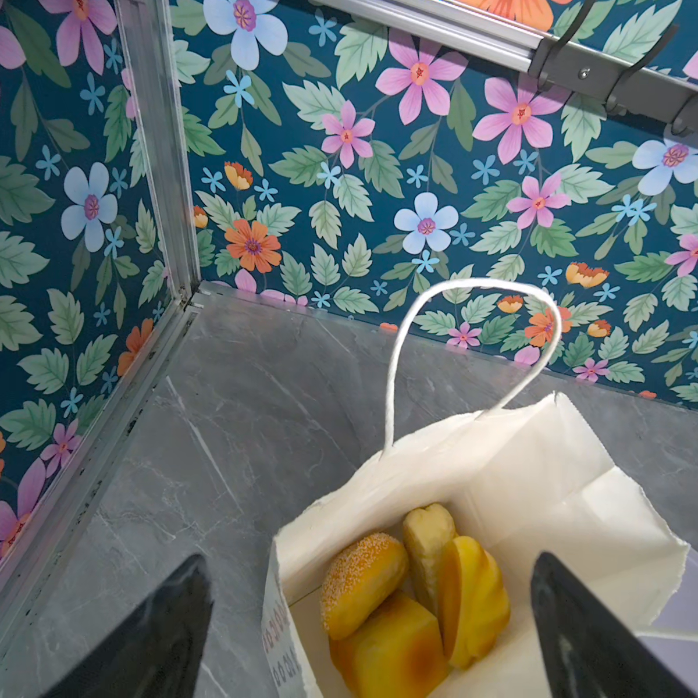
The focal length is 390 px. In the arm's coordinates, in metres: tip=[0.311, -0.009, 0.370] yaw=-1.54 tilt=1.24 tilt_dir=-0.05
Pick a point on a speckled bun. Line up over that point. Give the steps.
Speckled bun: at (368, 570)
Spot straight below the gripper: below the image
Error right in the image ~ 0.056 m
Error up in the image ~ 0.077 m
Image right, in the arm's axes = (cos(yaw), sin(yaw)) = (cos(-1.54), sin(-1.54)) = (0.031, -1.000)
Image up, in the arm's axes = (-sin(yaw), cos(yaw)) = (1.000, 0.031)
Move = error right * image right + error up * image up = 0.056 * (0.031, -1.000) + 0.077 * (1.000, 0.031) = (0.079, -0.054) m
Goal = tip + move = (0.311, -0.009) + (0.079, -0.054) = (0.390, -0.063) m
Distance to move = sqrt(0.079**2 + (-0.054)**2) = 0.096 m
Lined up to begin with (within 0.02 m)? 0.096 >= 0.02, so no
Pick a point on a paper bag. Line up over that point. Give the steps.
Paper bag: at (531, 485)
Spot straight below the gripper: below the image
Error right in the image ~ 0.162 m
Error up in the image ~ 0.111 m
Image right, in the arm's axes = (cos(yaw), sin(yaw)) = (cos(-1.54), sin(-1.54)) = (0.031, -1.000)
Image up, in the arm's axes = (-sin(yaw), cos(yaw)) = (1.000, 0.031)
Move = error right * image right + error up * image up = 0.162 * (0.031, -1.000) + 0.111 * (1.000, 0.031) = (0.116, -0.159) m
Goal = tip + move = (0.311, -0.009) + (0.116, -0.159) = (0.427, -0.168) m
Distance to move = sqrt(0.116**2 + (-0.159)**2) = 0.197 m
Lined up to begin with (within 0.02 m)? 0.197 >= 0.02, so no
